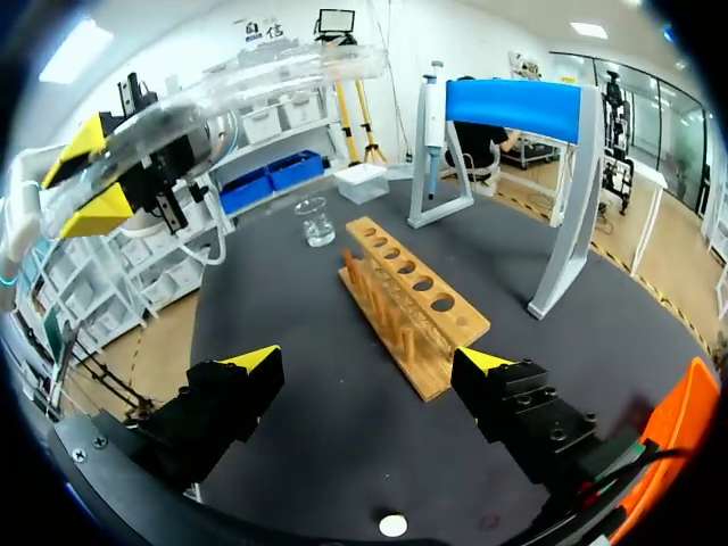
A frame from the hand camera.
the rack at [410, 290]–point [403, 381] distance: 101mm
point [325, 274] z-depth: 404mm
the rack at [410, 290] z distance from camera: 219mm
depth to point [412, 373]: 225mm
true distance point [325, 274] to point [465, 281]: 226mm
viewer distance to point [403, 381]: 232mm
